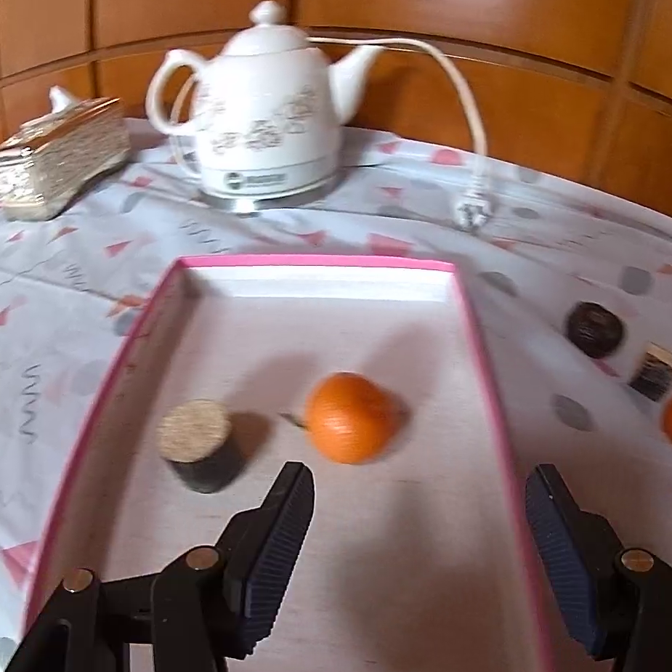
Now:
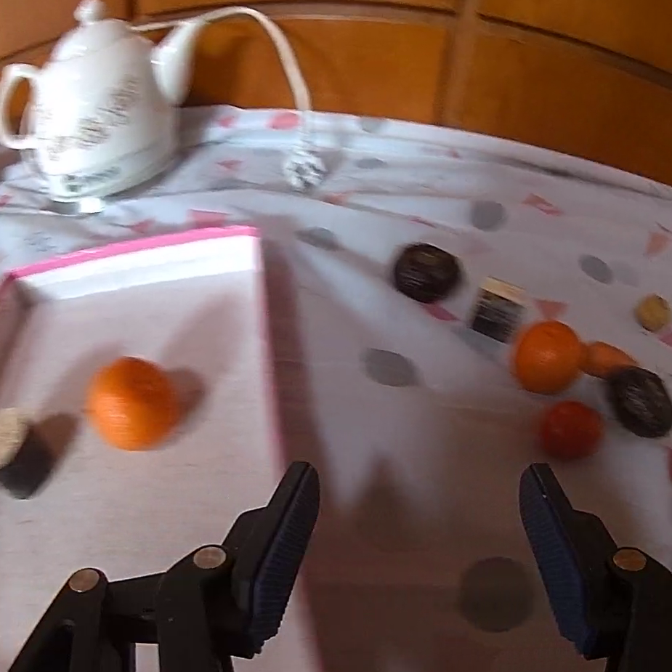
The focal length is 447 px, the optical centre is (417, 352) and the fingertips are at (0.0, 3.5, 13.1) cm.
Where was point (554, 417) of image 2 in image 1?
out of view
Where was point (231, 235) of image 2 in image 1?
[431, 269]
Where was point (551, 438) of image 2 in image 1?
out of view
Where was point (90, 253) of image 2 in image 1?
[274, 257]
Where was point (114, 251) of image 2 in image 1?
[303, 260]
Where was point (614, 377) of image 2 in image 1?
out of view
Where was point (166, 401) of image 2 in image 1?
[385, 420]
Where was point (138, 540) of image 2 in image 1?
[346, 548]
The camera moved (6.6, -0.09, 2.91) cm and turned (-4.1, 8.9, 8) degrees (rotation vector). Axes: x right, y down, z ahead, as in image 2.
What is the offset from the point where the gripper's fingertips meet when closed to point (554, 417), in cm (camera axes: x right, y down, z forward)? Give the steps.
Match in image 1: out of view, so can't triangulate
Depth by eye ≈ 20.0 cm
Right of the camera ≈ 6.4 cm
Down from the camera ≈ 3.0 cm
From the fingertips = (right, down, depth) - fingertips = (6.4, 3.0, 20.0) - (0.0, 3.5, 13.1) = (6.4, -0.5, 6.9) cm
Is that point where the fingertips would close? no
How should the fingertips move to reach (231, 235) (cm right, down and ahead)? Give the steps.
Match in image 1: (431, 269)
Lens distortion: too large to triangulate
Depth by eye ≈ 24.8 cm
Right of the camera ≈ -11.3 cm
Down from the camera ≈ -7.1 cm
From the fingertips = (right, down, depth) - fingertips = (-11.3, -7.1, 24.8) - (0.0, 3.5, 13.1) = (-11.3, -10.6, 11.7) cm
Is that point where the fingertips would close? no
